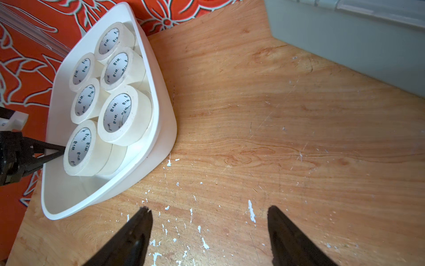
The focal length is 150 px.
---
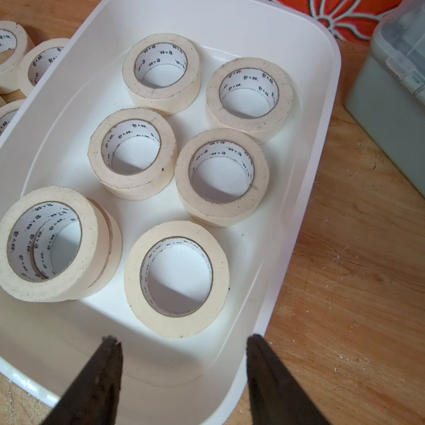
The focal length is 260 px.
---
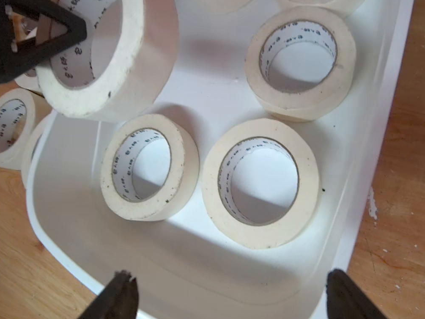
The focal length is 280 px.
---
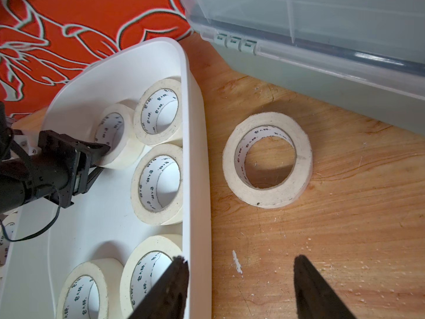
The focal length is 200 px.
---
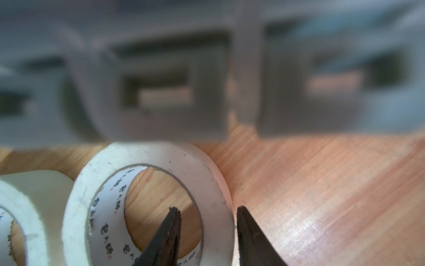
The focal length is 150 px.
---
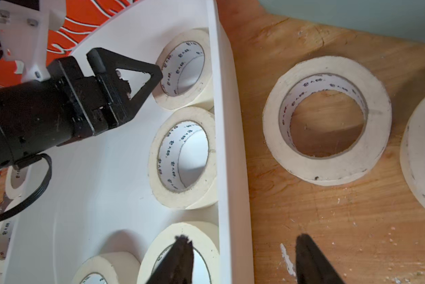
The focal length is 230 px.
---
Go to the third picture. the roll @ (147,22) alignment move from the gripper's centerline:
Left: 2.2 inches; up: 2.4 inches.
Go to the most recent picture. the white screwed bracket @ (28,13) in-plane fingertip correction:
Left: 8.4 inches; up: 2.8 inches.
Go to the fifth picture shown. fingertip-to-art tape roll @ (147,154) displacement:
Left: 1.6 inches; up: 1.2 inches; forward: 0.8 inches.
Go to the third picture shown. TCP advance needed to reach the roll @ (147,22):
5.4 inches.
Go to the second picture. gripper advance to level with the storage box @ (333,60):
10.6 inches.
